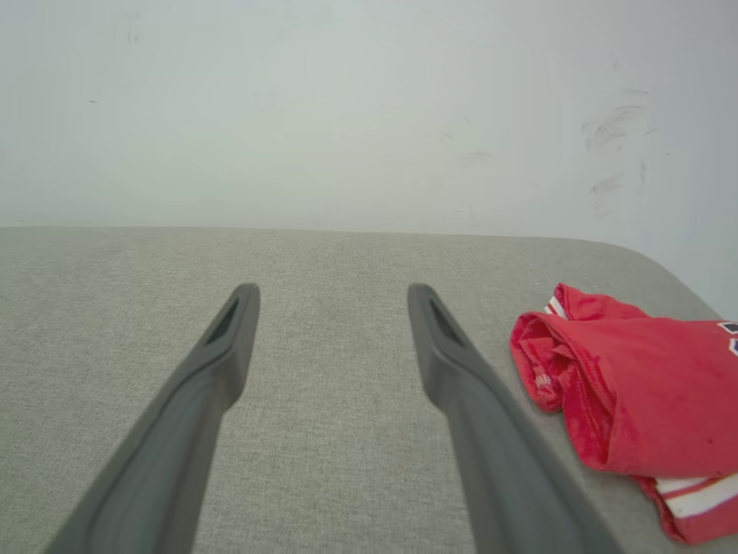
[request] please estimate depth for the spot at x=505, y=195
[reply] Roughly 66.0 cm.
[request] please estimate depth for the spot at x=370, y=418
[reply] Roughly 26.0 cm.
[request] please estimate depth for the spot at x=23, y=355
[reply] Roughly 28.9 cm.
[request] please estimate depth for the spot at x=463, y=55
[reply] Roughly 55.8 cm.
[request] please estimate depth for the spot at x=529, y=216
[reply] Roughly 67.7 cm.
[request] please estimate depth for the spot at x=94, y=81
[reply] Roughly 58.0 cm.
